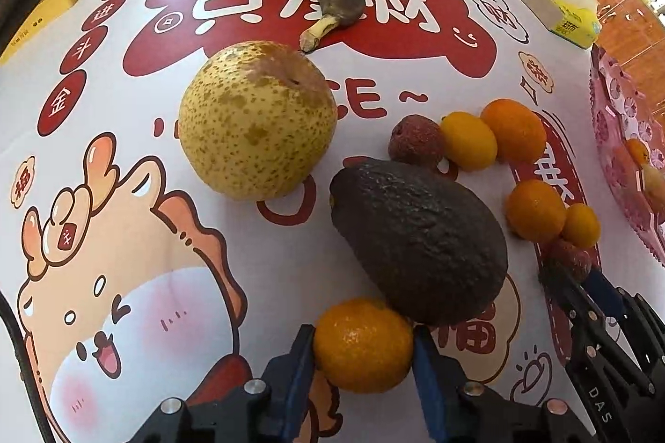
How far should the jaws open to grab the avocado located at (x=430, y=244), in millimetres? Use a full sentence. Measured across, the avocado located at (x=430, y=244) comes to 51 mm.
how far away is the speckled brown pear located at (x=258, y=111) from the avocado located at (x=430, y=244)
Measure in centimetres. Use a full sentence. The actual distance between the avocado located at (x=430, y=244) and the speckled brown pear located at (x=258, y=111) is close to 7.2 cm.
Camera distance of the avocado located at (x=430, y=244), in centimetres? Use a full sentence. Measured from the camera, the avocado located at (x=430, y=244) is 9.5 cm away.
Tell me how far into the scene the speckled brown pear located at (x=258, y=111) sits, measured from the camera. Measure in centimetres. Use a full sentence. The estimated depth of the speckled brown pear located at (x=258, y=111) from the camera is 7.8 cm.
